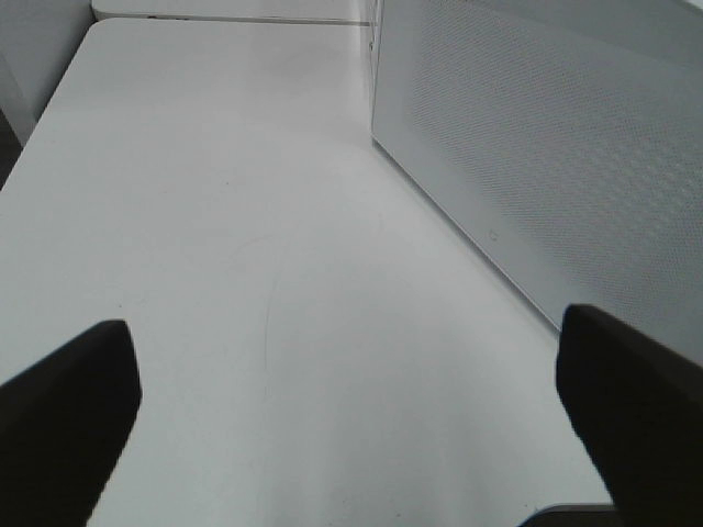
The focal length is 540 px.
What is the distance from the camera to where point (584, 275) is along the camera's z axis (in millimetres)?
358

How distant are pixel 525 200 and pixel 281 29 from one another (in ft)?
1.407

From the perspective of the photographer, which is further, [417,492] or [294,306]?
[294,306]

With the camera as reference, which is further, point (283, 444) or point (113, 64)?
point (113, 64)

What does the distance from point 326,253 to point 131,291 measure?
0.155 metres

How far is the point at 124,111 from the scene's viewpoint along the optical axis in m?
0.560

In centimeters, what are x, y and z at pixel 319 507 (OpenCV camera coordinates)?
(-1.8, 16.1, 32.8)

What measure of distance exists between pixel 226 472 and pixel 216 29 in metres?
0.528

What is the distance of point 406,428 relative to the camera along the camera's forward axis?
1.182ft

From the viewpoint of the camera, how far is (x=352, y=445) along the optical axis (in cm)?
35.2

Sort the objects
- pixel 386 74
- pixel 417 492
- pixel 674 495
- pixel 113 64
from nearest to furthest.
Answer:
pixel 674 495, pixel 417 492, pixel 386 74, pixel 113 64

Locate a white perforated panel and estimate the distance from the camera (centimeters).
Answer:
[549,144], 34.2 centimeters

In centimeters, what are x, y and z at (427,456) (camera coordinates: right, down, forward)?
(5.0, 13.9, 35.0)

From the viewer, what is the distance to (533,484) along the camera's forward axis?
1.122 feet

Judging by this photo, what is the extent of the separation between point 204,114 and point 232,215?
14.7 cm

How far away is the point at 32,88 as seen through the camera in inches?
21.71

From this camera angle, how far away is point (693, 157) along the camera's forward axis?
0.265m

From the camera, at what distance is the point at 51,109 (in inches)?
21.93
